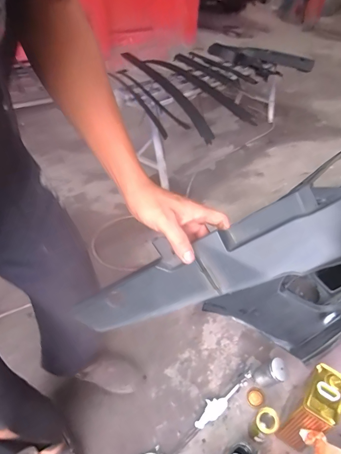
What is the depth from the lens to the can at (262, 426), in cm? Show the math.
Edge pixels: (273, 408), (255, 441)
Actual size parallel to the image plane ≈ 11.9 cm
Size in the image = √((273 - 255)² + (441 - 408)²) = 38 px
Focal length ≈ 310 px
Distance from the camera = focal length · actual size / size in the image = 310 · 11.9 / 38 = 97.1 cm
